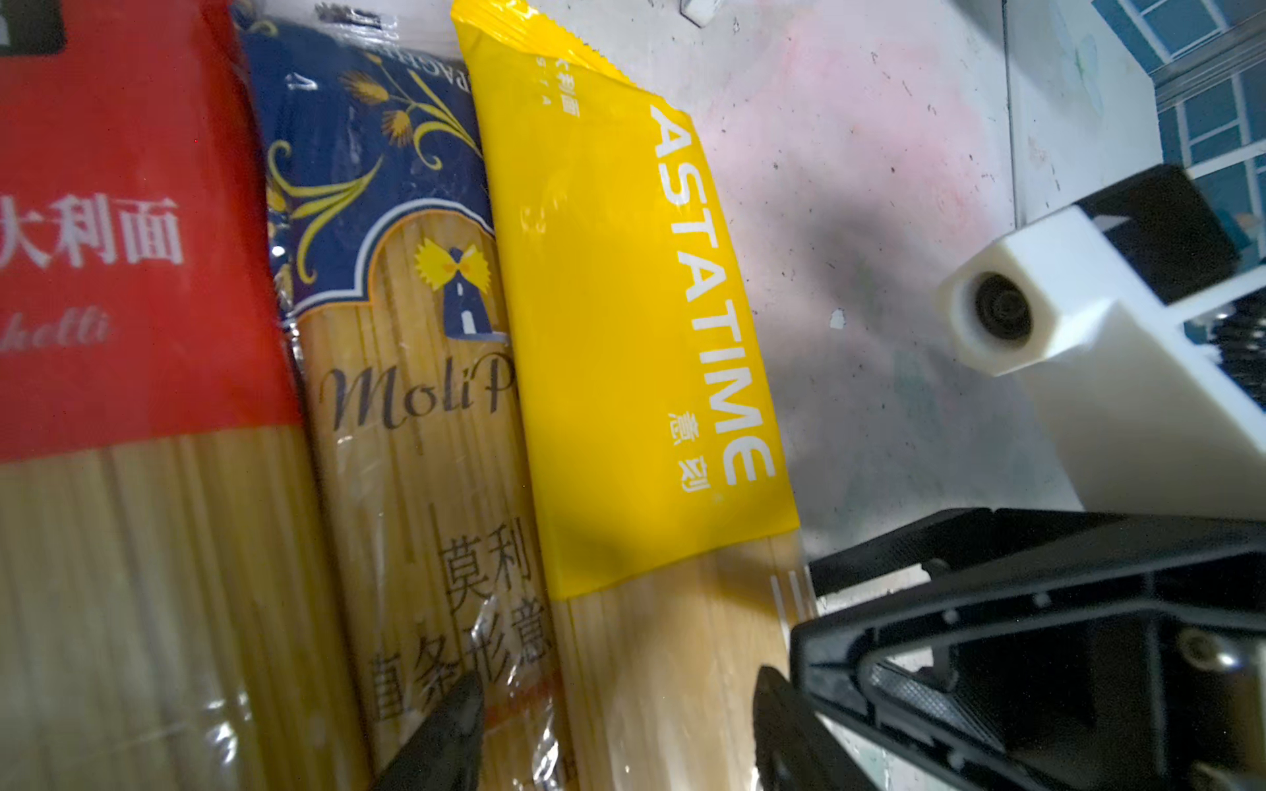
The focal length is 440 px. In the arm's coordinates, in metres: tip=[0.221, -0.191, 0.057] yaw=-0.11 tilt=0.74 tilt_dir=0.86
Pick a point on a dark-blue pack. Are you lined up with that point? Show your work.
Dark-blue pack: pixel (370, 172)
Spot straight below the gripper: (584, 667)
Gap right in the image ~ -0.051 m
Gap up in the image ~ 0.105 m
Image right, in the arm's axes = (cos(yaw), sin(yaw)) = (cos(-0.11), sin(-0.11)) = (0.994, -0.110)
Image up, in the arm's axes = (-sin(yaw), cos(yaw)) = (0.110, 0.994)
Move = gap right * image right + gap up * image up = -0.051 * (0.994, -0.110) + 0.105 * (0.110, 0.994) = (-0.039, 0.110) m
Goal = tip + move = (0.221, -0.191) + (-0.039, 0.110) = (0.182, -0.081) m
Length of the move = sqrt((-0.039)**2 + 0.110**2) = 0.117 m
Lined up (within 0.02 m)? 0.117 >= 0.02, so no
